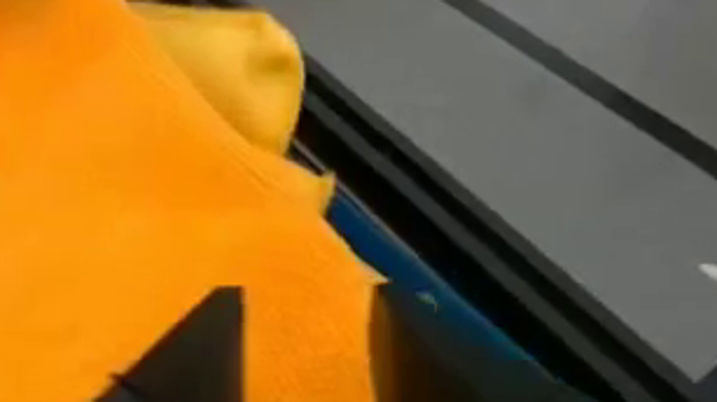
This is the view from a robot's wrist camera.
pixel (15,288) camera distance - 15.3 centimetres.
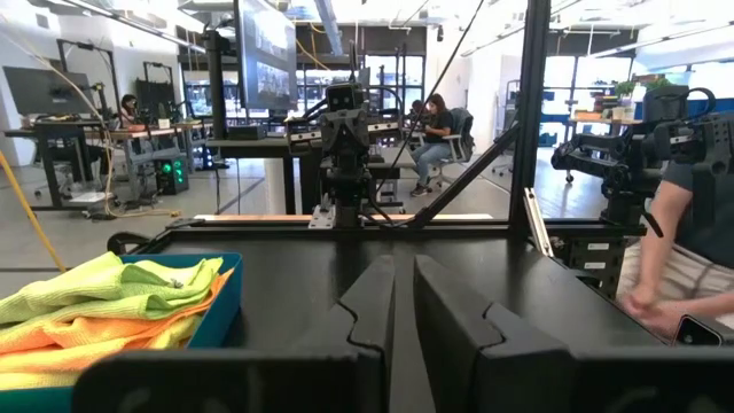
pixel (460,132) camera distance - 463.6 centimetres.
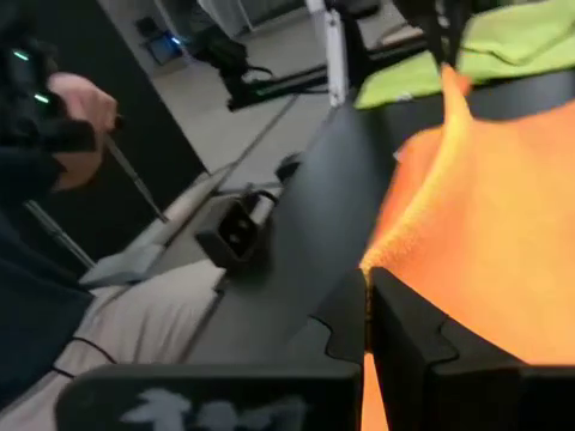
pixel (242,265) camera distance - 33.6 centimetres.
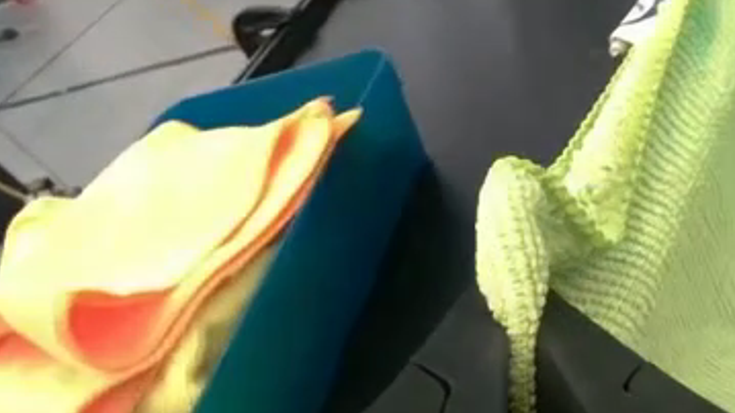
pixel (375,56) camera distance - 34.6 centimetres.
